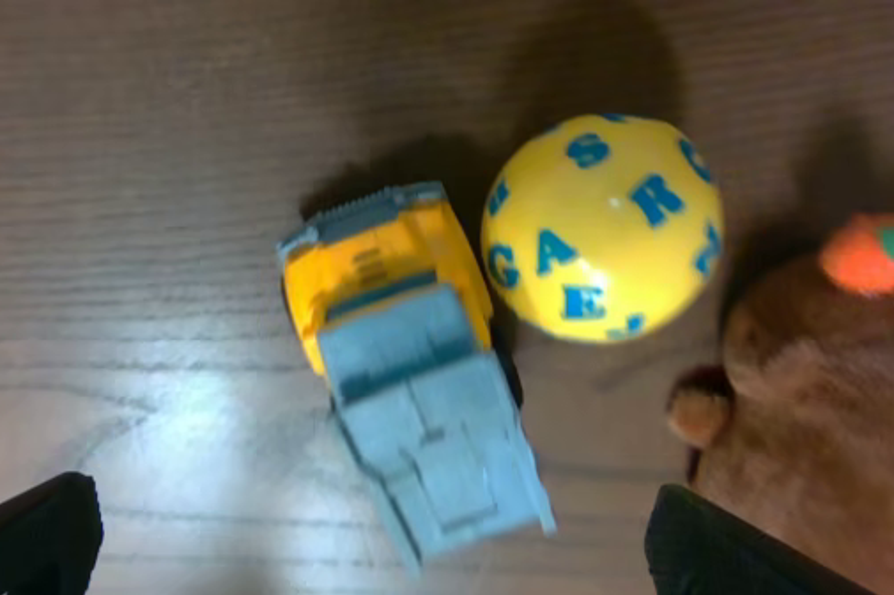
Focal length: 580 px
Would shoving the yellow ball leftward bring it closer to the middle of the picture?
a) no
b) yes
b
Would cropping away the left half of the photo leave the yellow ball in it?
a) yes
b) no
a
